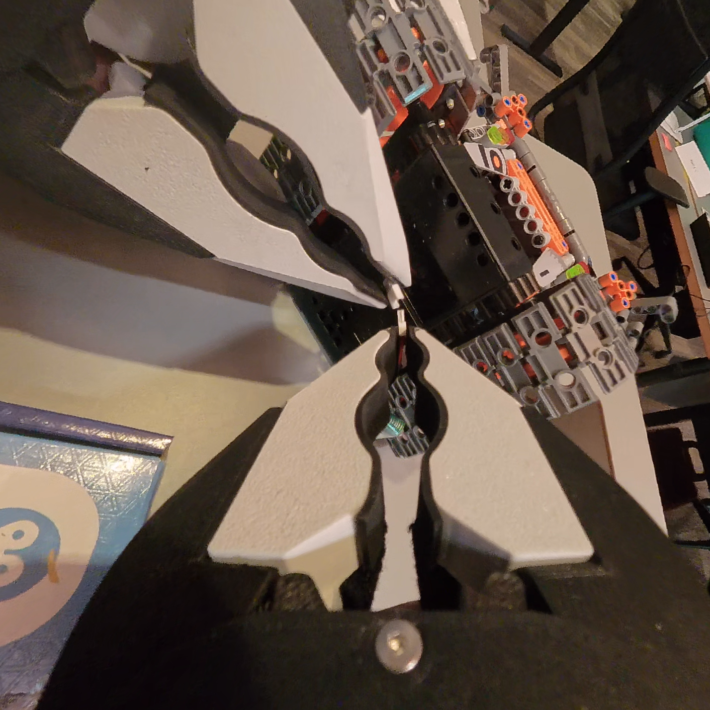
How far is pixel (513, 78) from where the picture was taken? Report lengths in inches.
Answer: About 95.1 inches.
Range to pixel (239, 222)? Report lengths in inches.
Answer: About 4.8 inches.
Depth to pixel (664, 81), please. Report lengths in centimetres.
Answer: About 102.6 centimetres.
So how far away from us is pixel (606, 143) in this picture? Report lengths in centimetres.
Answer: About 125.4 centimetres.
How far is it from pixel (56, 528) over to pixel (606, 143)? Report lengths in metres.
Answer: About 1.644 metres.
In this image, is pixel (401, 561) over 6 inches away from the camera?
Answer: Yes.
